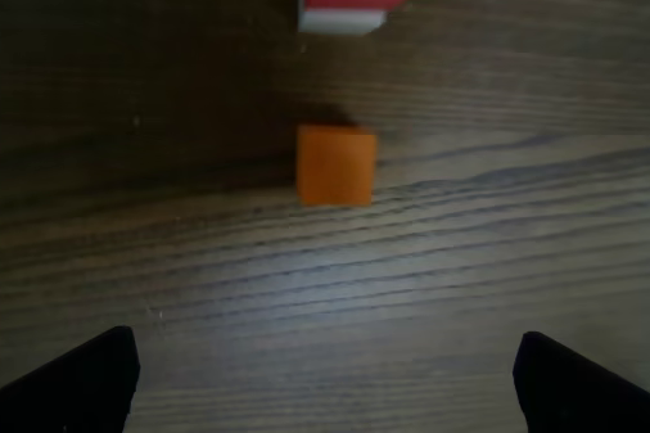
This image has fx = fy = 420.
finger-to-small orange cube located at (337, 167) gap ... 6.8 cm
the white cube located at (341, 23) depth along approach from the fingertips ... 8.3 cm
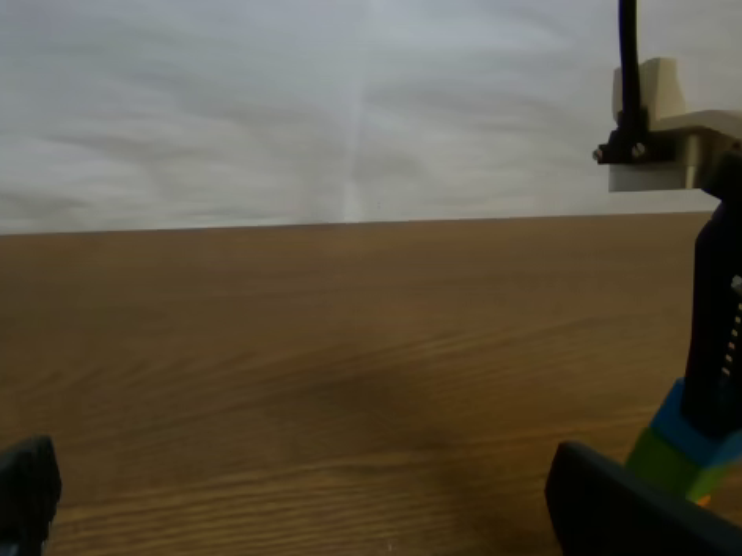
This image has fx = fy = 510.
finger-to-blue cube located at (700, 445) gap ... 20.9 cm
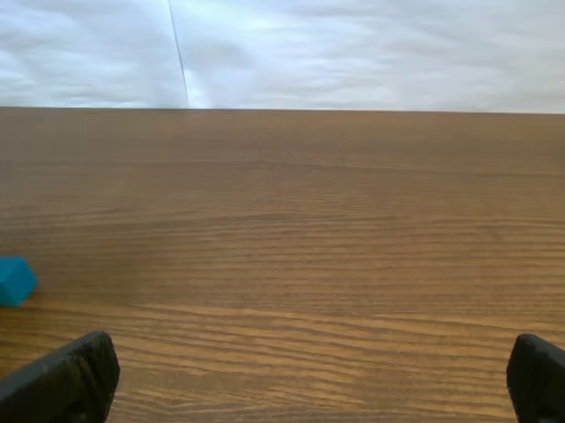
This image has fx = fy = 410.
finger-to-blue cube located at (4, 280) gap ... 30.1 cm
